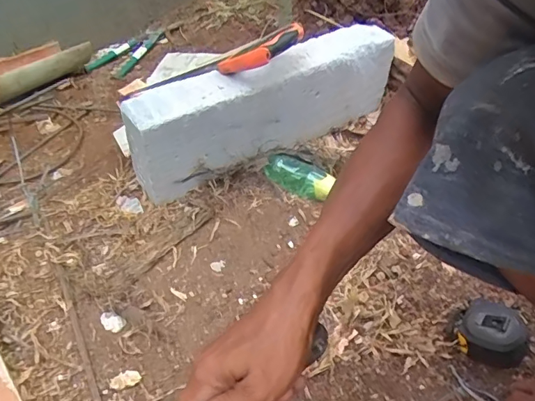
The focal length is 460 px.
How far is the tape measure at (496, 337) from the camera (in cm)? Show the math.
Edge pixels: (454, 333), (529, 333)
Physical span ≈ 9.4 cm
Span in pixels = 529 − 454 = 75 px
Distance from the camera = focal length × physical span / span in pixels = 460 × 9.4 / 75 = 57.7 cm
